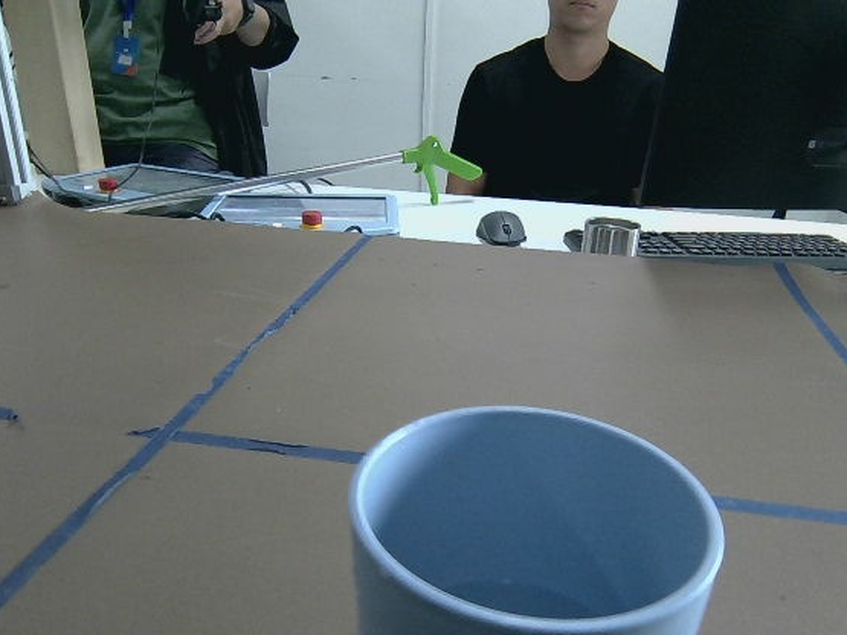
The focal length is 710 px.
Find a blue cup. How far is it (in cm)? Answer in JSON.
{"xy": [539, 553], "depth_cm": 19.4}
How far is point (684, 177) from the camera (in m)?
0.727
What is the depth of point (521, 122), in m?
1.483
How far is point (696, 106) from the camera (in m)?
0.692
